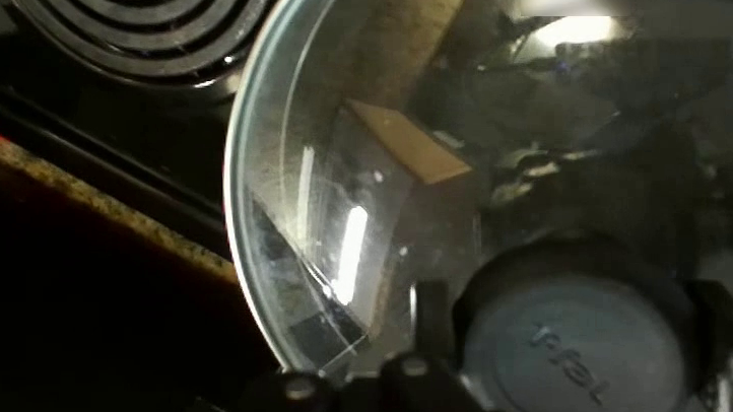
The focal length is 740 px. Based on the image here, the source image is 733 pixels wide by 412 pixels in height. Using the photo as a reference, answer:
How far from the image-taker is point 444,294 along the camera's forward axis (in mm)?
154

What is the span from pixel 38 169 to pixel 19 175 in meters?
0.02

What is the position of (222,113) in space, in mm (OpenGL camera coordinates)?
(-69, 45, -376)

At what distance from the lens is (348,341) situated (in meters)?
0.21

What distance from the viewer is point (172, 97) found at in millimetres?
382

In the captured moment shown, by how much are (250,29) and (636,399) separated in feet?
0.84

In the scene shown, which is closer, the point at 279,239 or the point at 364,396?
the point at 364,396

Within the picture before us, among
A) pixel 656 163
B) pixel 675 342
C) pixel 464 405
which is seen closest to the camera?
pixel 464 405

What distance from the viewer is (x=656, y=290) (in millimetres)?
147

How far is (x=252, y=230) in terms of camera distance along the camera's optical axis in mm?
202

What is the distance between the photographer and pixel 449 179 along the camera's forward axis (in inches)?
7.84

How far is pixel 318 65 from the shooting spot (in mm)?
196

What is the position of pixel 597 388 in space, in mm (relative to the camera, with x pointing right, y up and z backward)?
(47, -37, -147)

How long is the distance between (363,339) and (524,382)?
67mm

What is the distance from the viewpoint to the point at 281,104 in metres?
0.20

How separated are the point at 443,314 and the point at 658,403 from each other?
4.8 centimetres

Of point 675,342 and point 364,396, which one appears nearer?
point 364,396

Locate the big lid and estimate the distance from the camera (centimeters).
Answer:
(647, 141), 19.0 centimeters

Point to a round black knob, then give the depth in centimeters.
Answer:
(574,365), 14.8 centimeters
